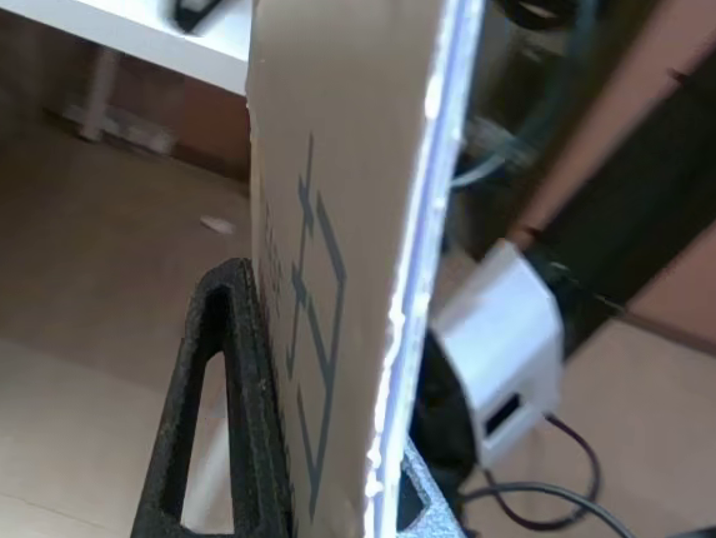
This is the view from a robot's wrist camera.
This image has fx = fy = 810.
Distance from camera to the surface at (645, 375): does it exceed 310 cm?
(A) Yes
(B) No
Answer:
B
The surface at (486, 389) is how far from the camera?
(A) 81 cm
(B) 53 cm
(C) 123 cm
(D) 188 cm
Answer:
B
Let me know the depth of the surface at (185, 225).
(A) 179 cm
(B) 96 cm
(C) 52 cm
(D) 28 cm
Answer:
A
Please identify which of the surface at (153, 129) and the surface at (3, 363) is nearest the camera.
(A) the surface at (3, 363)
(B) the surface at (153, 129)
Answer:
A
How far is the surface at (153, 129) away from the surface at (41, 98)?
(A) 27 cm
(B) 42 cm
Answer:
A
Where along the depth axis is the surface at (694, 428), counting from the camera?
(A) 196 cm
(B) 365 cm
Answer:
A
